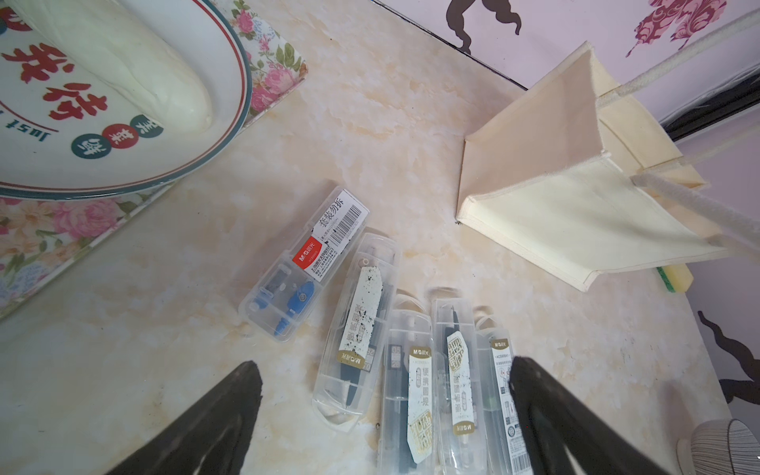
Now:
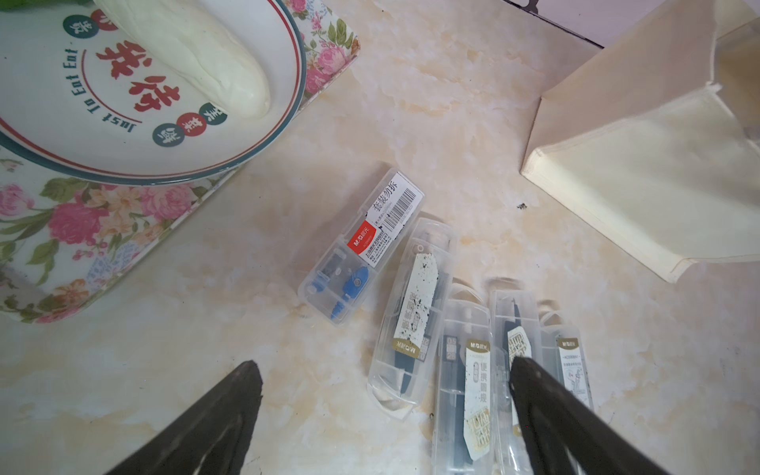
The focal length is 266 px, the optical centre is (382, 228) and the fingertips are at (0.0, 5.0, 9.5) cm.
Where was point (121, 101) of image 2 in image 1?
[33, 108]
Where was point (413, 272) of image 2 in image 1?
[358, 285]
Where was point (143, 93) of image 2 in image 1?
[62, 100]
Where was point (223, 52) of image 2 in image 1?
[159, 65]
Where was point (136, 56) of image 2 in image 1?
[54, 60]
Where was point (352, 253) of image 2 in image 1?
[298, 269]
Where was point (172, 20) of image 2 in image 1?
[101, 29]
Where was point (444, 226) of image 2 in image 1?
[388, 240]
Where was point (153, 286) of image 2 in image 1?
[64, 312]
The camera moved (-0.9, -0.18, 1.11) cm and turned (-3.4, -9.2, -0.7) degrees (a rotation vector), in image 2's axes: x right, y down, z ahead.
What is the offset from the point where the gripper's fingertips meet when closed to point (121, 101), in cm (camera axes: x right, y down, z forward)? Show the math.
In image 1: (33, 108)
Lens distortion: small
Corrected for the turn = (33, 108) rotated by (3.4, 9.2, 0.7) degrees = (124, 107)
Shift in y = 107 - 101 = 6 px, too small to triangulate
Estimated depth ≈ 18.1 cm
Right of the camera ≈ -17.8 cm
Down from the camera ≈ -8.1 cm
From the fingertips = (right, down, depth) - fingertips = (-17.8, -8.1, 18.1) - (0.0, 5.0, 9.5) = (-17.8, -13.1, 8.6) cm
If I closed now, would that point be between the fingertips? no
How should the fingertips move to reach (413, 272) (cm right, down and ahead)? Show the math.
In image 1: (358, 285)
Lens distortion: small
Corrected for the turn = (358, 285) rotated by (3.4, 9.2, 0.7) degrees = (400, 269)
Shift in x = 400 - 413 = -13 px
Pixels from centre = 400 - 382 = 18 px
Depth = (focal length * move right - pixels from centre * move ahead) / shift = (266 * (-0.9) - 18 * 1.11) / (-13) = (-239.4 - 19.98) / (-13) = -259.38 / (-13) = 20.0 cm
Right of the camera ≈ 2.3 cm
Down from the camera ≈ 3.1 cm
From the fingertips = (right, down, depth) - fingertips = (2.3, 3.1, 20.0) - (0.0, 5.0, 9.5) = (2.3, -1.9, 10.5) cm
If I closed now, would that point be between the fingertips? no
